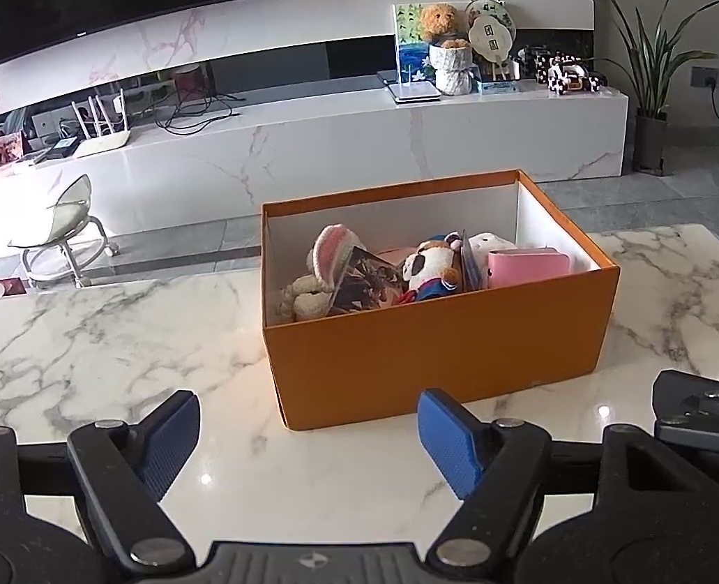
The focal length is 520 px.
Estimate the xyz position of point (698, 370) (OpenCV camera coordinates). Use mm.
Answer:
(341, 80, 437)

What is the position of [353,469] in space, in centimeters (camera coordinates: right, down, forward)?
(-0.3, 14.2, 39.9)

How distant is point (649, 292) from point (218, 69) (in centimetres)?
154.4

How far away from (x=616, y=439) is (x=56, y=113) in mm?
1986

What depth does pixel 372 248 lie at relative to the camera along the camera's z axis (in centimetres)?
57.9

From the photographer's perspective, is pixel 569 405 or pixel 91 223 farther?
pixel 91 223

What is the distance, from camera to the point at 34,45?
1.339m

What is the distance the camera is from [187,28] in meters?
1.502

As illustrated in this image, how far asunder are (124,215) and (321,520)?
1501mm

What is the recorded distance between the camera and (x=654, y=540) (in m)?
0.059

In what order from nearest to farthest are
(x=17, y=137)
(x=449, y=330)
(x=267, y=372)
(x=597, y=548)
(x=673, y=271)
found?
(x=597, y=548), (x=449, y=330), (x=267, y=372), (x=673, y=271), (x=17, y=137)

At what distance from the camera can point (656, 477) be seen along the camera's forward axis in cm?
8.3

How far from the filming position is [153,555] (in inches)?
2.32

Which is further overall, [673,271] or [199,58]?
[199,58]

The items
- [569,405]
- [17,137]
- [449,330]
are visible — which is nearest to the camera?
[449,330]

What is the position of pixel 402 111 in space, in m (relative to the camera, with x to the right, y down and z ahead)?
(0.135, -0.541, 1.506)

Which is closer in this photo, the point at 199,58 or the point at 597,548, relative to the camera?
the point at 597,548

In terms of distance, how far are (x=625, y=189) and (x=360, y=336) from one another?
5.198 ft

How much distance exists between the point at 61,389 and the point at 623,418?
558 mm

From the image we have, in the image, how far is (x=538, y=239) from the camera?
54.0cm

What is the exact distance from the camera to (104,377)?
501 mm

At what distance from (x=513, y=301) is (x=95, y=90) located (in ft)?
5.725

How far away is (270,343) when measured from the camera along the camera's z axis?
0.374m
